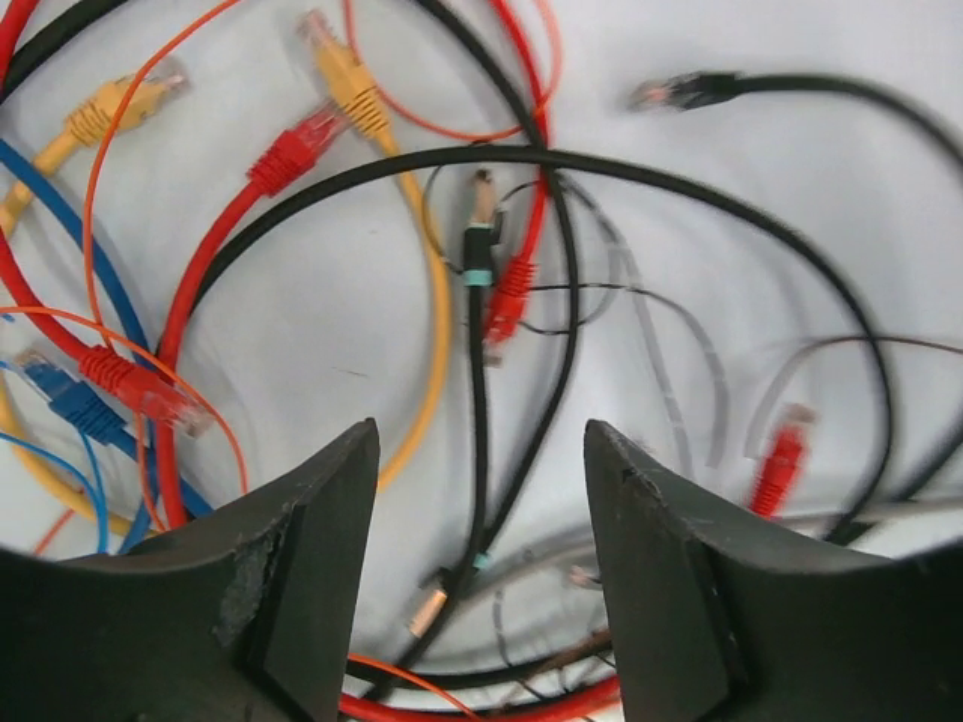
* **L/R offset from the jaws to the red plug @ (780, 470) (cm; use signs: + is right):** 11
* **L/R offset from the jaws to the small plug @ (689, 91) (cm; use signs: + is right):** 8
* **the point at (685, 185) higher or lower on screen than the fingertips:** higher
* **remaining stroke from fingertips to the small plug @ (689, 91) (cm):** 13
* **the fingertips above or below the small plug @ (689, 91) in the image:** below
